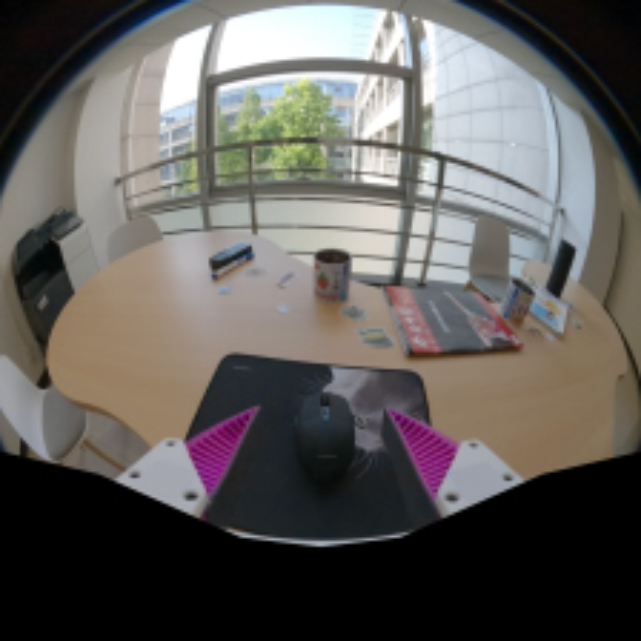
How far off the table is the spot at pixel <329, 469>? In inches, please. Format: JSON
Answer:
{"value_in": 1.1}
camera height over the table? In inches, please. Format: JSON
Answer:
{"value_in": 11.0}
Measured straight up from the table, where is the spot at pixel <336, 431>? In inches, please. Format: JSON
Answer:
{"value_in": 1.6}
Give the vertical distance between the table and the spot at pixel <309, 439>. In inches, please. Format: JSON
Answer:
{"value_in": 1.5}
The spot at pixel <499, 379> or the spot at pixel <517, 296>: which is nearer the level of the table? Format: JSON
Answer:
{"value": "spot at pixel <499, 379>"}
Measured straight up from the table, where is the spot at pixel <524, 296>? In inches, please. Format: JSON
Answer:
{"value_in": 2.9}
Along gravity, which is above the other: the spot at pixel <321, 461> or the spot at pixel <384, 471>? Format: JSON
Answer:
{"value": "spot at pixel <321, 461>"}
